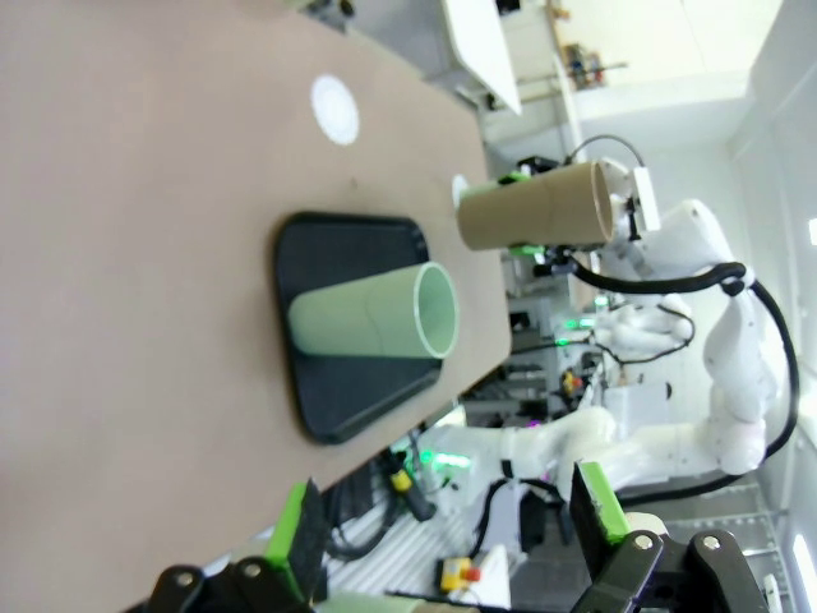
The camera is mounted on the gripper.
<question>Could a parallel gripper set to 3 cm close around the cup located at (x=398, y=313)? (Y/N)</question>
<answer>N</answer>
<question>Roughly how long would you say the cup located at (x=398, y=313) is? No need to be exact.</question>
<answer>17 cm</answer>
